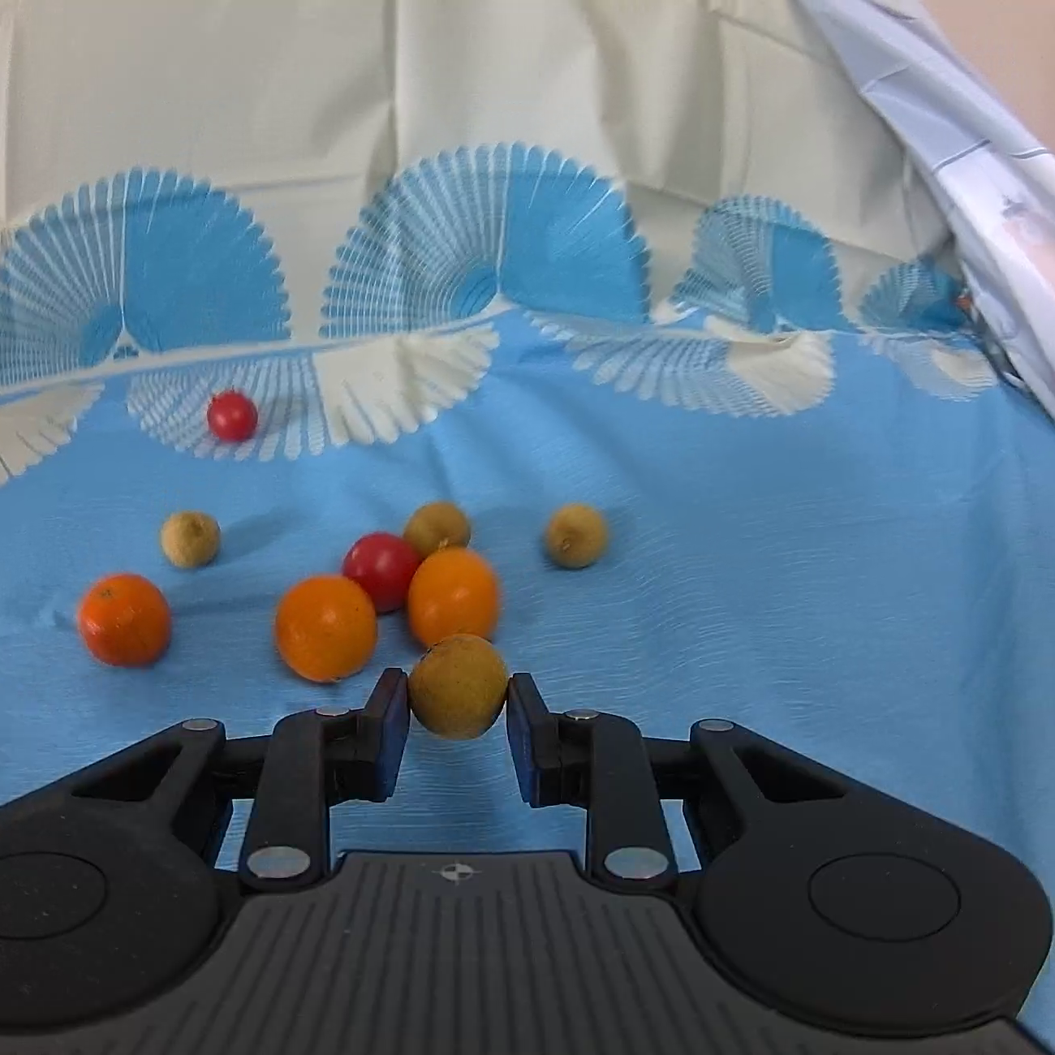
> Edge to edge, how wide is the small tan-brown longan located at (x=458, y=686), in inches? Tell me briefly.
The small tan-brown longan located at (x=458, y=686) measures 0.9 inches across.
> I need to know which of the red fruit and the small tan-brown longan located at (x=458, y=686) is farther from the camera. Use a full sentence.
Of the pair the red fruit and the small tan-brown longan located at (x=458, y=686), the one farther out is the red fruit.
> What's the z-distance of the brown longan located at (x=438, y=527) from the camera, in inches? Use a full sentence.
The camera depth at the brown longan located at (x=438, y=527) is 9.5 inches.
